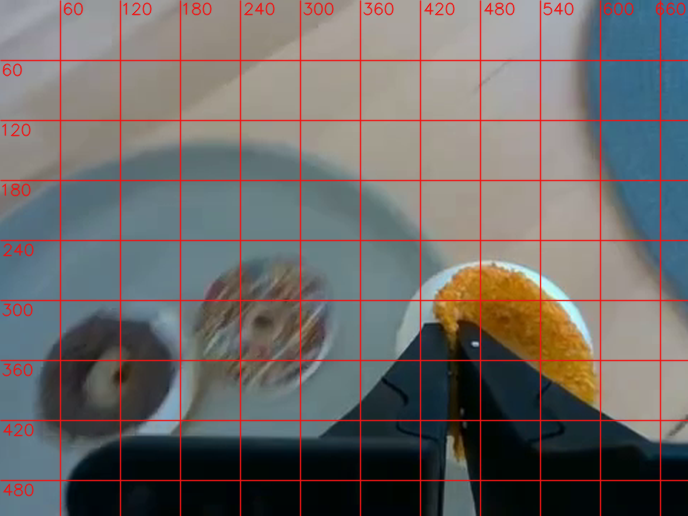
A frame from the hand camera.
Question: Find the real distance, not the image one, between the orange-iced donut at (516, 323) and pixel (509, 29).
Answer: 7.2 in

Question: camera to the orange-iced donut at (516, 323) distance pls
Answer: 4.6 in

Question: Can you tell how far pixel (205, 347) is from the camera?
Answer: 6.4 in

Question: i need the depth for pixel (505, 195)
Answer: 8.1 in

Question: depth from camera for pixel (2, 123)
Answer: 8.2 in

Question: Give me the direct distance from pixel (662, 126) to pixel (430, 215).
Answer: 5.1 in

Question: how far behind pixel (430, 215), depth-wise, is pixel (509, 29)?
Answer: 1.2 in

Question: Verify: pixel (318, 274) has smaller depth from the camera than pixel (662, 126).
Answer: yep

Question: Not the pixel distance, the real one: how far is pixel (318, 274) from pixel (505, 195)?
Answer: 3.6 in

